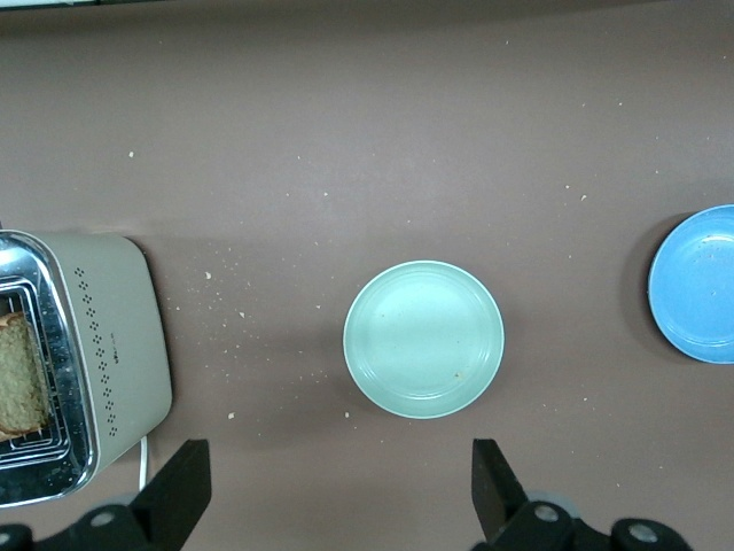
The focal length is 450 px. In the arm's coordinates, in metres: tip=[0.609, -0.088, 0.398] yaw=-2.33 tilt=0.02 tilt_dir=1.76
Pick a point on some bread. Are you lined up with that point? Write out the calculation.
Bread: pixel (24, 395)
Spot straight below the gripper: (367, 297)
Gap right in the picture ≈ -0.299 m
Gap up in the picture ≈ -0.057 m
Picture right, in the arm's axes = (cos(yaw), sin(yaw)) = (cos(-2.33), sin(-2.33)) = (-0.688, -0.725)
Picture up, in the arm's axes = (-sin(yaw), cos(yaw)) = (0.725, -0.688)
Move = gap right * picture right + gap up * picture up = -0.299 * (-0.688, -0.725) + (-0.057) * (0.725, -0.688) = (0.164, 0.256) m
Target = tip + move = (0.609, -0.088) + (0.164, 0.256) = (0.773, 0.168) m
Distance to move = sqrt(0.164^2 + 0.256^2) = 0.304 m
Lined up (within 0.02 m)? 0.304 >= 0.02, so no
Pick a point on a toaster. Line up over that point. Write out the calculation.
Toaster: pixel (80, 287)
Spot straight below the gripper: (367, 297)
Gap right in the picture ≈ -0.264 m
Gap up in the picture ≈ 0.034 m
Picture right, in the arm's axes = (cos(yaw), sin(yaw)) = (cos(-2.33), sin(-2.33)) = (-0.688, -0.725)
Picture up, in the arm's axes = (-sin(yaw), cos(yaw)) = (0.725, -0.688)
Move = gap right * picture right + gap up * picture up = -0.264 * (-0.688, -0.725) + 0.034 * (0.725, -0.688) = (0.206, 0.168) m
Target = tip + move = (0.609, -0.088) + (0.206, 0.168) = (0.815, 0.080) m
Distance to move = sqrt(0.206^2 + 0.168^2) = 0.266 m
Lined up to begin with (within 0.02 m)? 0.266 >= 0.02, so no
